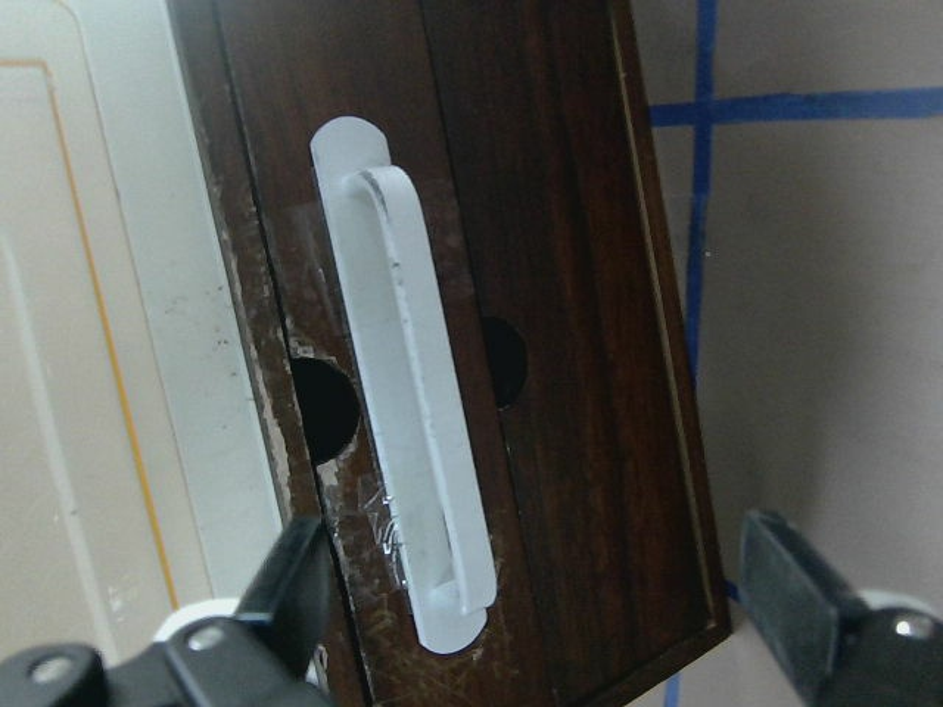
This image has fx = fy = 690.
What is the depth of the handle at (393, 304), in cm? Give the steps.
Real size ≈ 20.5 cm
Opposite edges: (352, 116), (468, 644)
Size in the image = √((468 − 352)² + (644 − 116)²) = 541 px
Distance from the camera = focal length × real size ÷ size in the image = 690 × 20.5 ÷ 541 = 26.1 cm
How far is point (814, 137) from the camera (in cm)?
26.7
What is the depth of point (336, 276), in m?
0.248
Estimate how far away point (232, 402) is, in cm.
23.5
